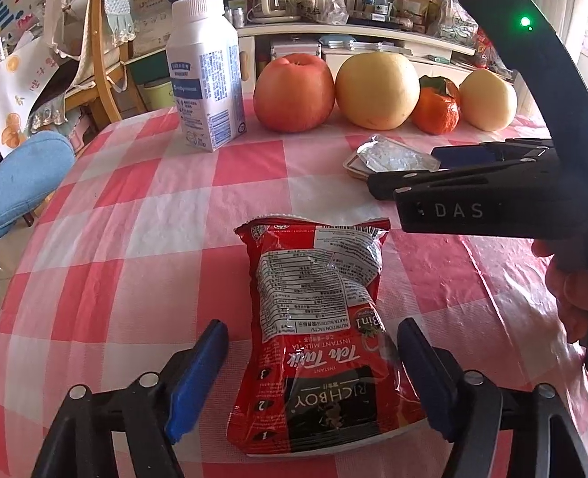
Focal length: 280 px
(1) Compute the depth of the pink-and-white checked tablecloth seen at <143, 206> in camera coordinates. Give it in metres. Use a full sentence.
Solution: The pink-and-white checked tablecloth seen at <143, 206> appears at a camera distance of 0.182 m.
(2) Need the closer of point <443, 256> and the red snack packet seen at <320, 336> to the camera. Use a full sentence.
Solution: Of point <443, 256> and the red snack packet seen at <320, 336>, the camera is closer to the red snack packet seen at <320, 336>.
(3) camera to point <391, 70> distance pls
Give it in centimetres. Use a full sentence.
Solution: The z-distance from the camera to point <391, 70> is 18.8 cm.
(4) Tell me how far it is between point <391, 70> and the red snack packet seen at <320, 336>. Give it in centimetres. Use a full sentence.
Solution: From point <391, 70> to the red snack packet seen at <320, 336> it is 21.2 cm.
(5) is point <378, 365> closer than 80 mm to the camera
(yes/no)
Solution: No.
